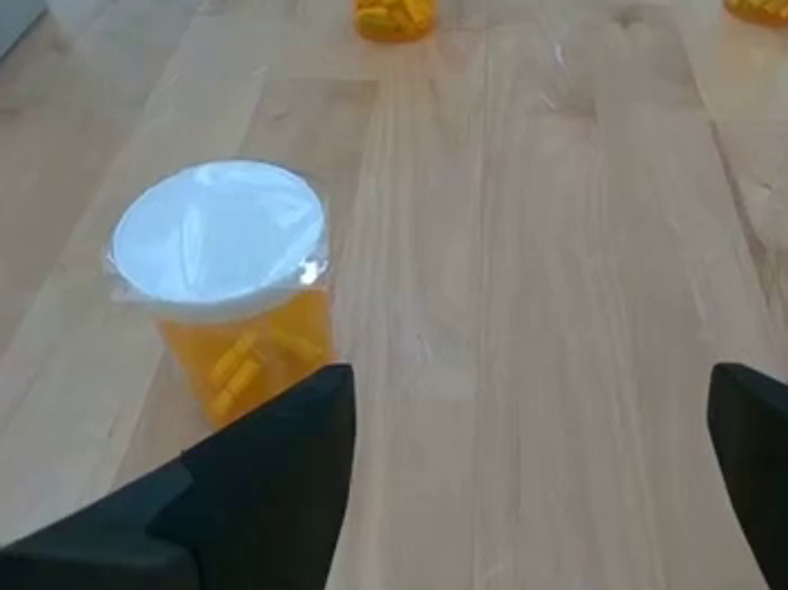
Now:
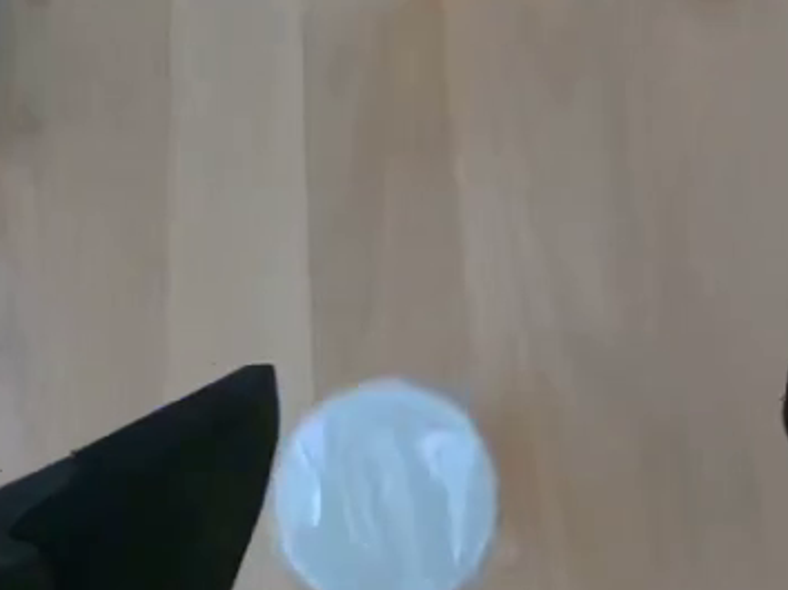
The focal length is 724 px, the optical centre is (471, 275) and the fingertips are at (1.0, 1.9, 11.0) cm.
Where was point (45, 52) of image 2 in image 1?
[48, 76]
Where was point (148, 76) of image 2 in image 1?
[126, 99]
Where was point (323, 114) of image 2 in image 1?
[260, 137]
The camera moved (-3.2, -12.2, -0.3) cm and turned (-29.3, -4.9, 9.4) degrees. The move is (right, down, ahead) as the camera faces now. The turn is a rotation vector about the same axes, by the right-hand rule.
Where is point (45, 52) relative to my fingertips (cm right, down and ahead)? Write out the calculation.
Match in image 1: (48, 76)
Lens distortion: small
Corrected for the turn = (48, 76) rotated by (29.3, 4.9, -9.4) degrees = (-51, -308)
Shift in y = -308 - 52 = -360 px
Pixels from centre = -308 - 275 = -583 px
Depth = (focal length × move down - pixels from centre × move ahead) / shift = (724 × (-12.2) - (-583) × (-0.3)) / (-360) = (-8832.8 - 174.9) / (-360) = -9007.7 / (-360) = 25.0 cm
Right of the camera ≈ -14.9 cm
Down from the camera ≈ -7.8 cm
From the fingertips = (right, down, depth) - fingertips = (-14.9, -7.8, 25.0) - (1.0, 1.9, 11.0) = (-15.9, -9.7, 14.0) cm
Would the fingertips close on that exact spot? no
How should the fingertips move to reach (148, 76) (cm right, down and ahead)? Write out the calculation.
Match in image 1: (126, 99)
Lens distortion: small
Corrected for the turn = (126, 99) rotated by (29.3, 4.9, -9.4) degrees = (50, -295)
Shift in y = -295 - 76 = -371 px
Pixels from centre = -295 - 275 = -570 px
Depth = (focal length × move down - pixels from centre × move ahead) / shift = (724 × (-12.2) - (-570) × (-0.3)) / (-371) = (-8832.8 - 171) / (-371) = -9003.8 / (-371) = 24.3 cm
Right of the camera ≈ -11.0 cm
Down from the camera ≈ -6.7 cm
From the fingertips = (right, down, depth) - fingertips = (-11.0, -6.7, 24.3) - (1.0, 1.9, 11.0) = (-12.0, -8.6, 13.3) cm
Would the fingertips close on that exact spot? no
